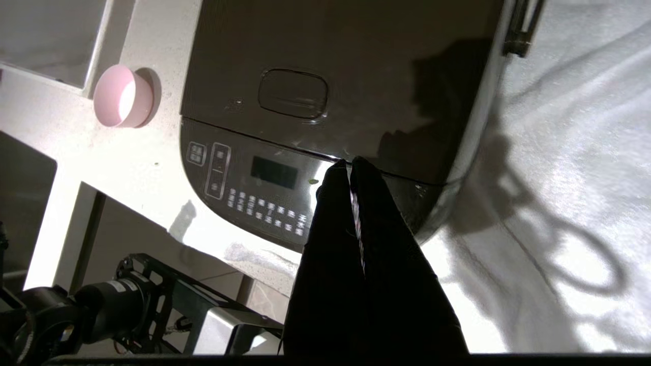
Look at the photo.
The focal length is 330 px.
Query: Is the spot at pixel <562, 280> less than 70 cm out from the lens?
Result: yep
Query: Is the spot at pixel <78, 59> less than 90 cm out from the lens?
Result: yep
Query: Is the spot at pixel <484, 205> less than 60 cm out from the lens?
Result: yep
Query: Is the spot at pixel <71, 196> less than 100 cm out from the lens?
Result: yep
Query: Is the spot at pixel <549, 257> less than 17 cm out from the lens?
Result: nope
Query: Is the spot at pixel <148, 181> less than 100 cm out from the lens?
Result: yep
